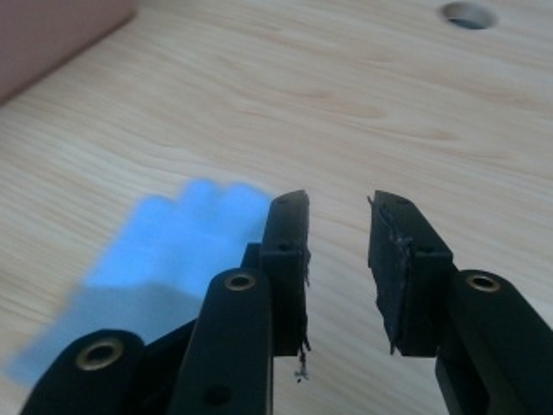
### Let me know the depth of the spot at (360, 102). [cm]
approx. 26.6 cm

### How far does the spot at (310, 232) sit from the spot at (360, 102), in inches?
approx. 4.5 in

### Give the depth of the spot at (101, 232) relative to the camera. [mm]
approx. 211 mm

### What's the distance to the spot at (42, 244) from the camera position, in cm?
approx. 20.8 cm

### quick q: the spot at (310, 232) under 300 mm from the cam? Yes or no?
yes

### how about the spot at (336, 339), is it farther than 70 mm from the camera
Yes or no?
yes

